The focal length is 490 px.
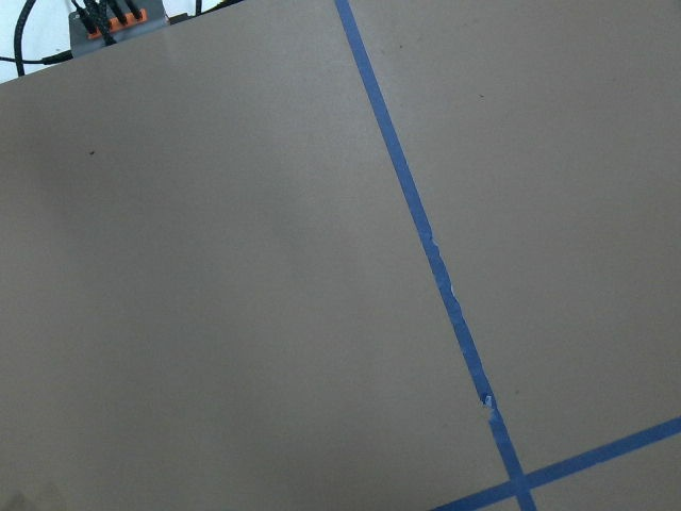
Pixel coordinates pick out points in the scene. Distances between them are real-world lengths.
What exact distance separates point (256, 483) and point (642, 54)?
0.42 metres

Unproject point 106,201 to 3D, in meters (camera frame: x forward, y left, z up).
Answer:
(0.364, 0.174, 0.039)

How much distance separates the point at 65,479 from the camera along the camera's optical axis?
0.34 meters

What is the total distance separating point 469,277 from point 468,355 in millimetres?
54

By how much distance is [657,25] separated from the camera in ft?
1.24

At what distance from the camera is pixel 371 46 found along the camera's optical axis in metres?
0.38

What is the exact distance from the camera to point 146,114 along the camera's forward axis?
1.228ft

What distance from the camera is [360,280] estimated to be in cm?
35.1

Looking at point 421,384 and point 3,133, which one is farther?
point 3,133

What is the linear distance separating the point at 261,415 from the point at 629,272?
0.28 meters

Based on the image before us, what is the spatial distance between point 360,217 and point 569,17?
0.23 meters

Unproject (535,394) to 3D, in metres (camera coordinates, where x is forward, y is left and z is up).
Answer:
(0.337, -0.133, -0.096)

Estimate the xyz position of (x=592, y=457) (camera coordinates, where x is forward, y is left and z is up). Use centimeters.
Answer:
(33.0, -16.9, -13.7)

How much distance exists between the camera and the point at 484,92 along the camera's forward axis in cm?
37.1

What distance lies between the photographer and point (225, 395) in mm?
341

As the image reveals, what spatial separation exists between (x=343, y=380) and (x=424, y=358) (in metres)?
0.06

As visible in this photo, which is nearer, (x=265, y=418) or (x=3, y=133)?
(x=265, y=418)

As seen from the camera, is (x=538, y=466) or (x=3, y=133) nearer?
(x=538, y=466)

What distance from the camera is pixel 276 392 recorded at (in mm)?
341

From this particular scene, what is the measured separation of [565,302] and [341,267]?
0.16m

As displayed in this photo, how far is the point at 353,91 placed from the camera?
14.70 inches
